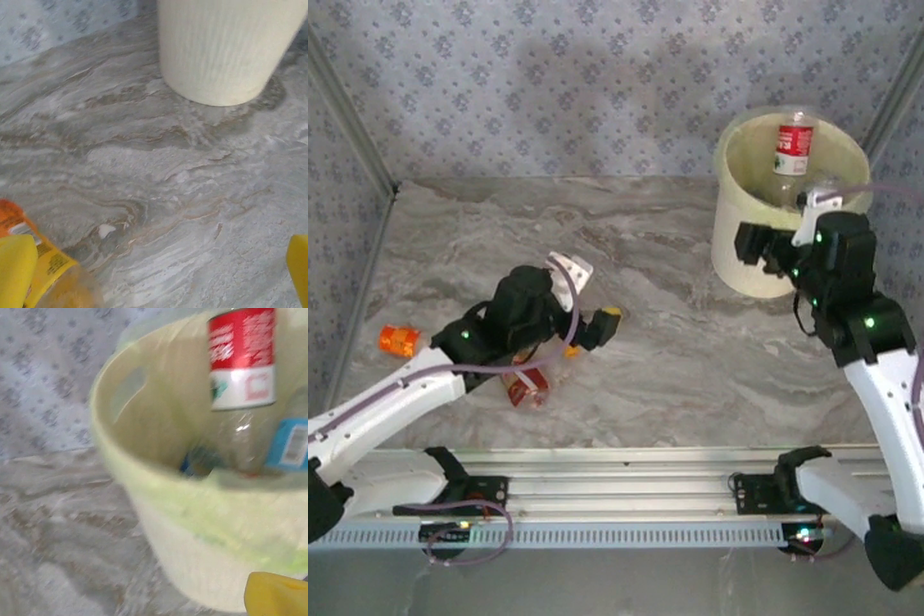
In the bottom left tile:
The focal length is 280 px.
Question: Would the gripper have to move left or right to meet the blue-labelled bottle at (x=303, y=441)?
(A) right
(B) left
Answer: (A) right

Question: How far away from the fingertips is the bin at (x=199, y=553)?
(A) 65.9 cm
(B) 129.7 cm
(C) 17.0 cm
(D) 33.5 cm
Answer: (C) 17.0 cm

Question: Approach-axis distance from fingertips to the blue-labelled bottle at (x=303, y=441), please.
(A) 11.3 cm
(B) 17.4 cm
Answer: (B) 17.4 cm

